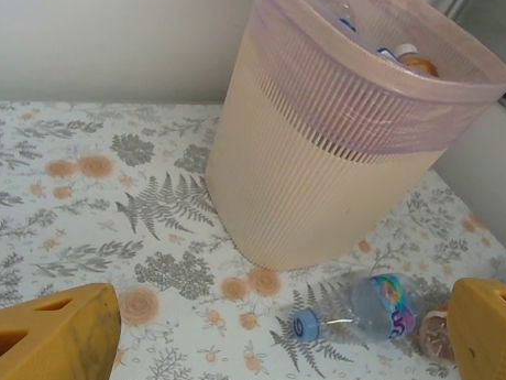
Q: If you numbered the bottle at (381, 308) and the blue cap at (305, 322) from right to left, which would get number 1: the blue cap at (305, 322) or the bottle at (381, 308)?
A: the bottle
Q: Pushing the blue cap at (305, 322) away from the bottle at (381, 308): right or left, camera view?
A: left
